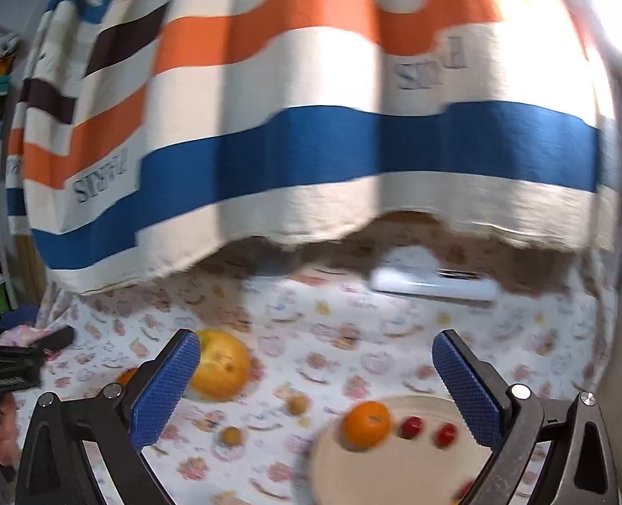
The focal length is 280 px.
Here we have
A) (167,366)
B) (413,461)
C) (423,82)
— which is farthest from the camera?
(423,82)

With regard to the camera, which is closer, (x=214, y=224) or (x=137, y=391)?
(x=137, y=391)

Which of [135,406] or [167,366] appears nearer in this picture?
[135,406]

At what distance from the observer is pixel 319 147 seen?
0.686 ft

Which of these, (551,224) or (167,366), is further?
(551,224)

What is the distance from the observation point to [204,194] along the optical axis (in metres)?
0.246

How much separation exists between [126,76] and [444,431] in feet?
1.892

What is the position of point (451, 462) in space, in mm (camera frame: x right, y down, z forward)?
(137, 208, 190)

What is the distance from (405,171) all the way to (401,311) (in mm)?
155

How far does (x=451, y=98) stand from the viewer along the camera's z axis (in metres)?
0.198

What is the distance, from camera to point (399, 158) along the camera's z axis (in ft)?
0.951

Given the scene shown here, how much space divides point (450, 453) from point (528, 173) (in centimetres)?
27.2

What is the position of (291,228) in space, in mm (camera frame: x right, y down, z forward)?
(-16, -19, 225)

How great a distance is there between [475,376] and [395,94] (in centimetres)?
29.7

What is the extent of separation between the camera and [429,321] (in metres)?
0.275

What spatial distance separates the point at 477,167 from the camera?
0.194 metres

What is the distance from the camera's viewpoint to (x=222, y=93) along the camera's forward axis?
236 mm

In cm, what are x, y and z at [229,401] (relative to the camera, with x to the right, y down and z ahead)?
(-10.2, 18.5, 30.1)

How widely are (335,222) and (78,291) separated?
1.298ft

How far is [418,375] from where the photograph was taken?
293 millimetres

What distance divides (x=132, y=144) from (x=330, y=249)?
0.305 metres

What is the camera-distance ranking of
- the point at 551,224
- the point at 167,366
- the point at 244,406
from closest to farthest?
the point at 167,366, the point at 551,224, the point at 244,406

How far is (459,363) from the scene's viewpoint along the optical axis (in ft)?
0.264
